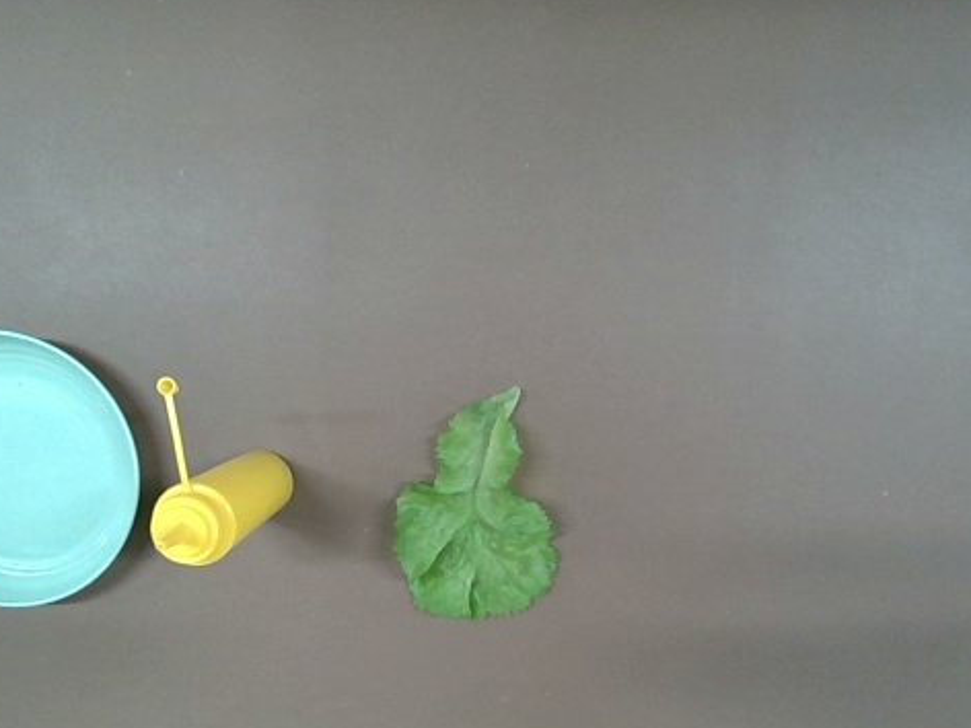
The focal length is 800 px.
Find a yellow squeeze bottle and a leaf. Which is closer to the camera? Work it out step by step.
Yellow squeeze bottle: at (208, 511), depth: about 43.2 cm
Leaf: at (474, 541), depth: about 57.3 cm
Depths: 43.2 < 57.3
Closer: yellow squeeze bottle
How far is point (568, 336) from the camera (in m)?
0.556
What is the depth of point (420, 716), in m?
0.607
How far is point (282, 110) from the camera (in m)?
0.536
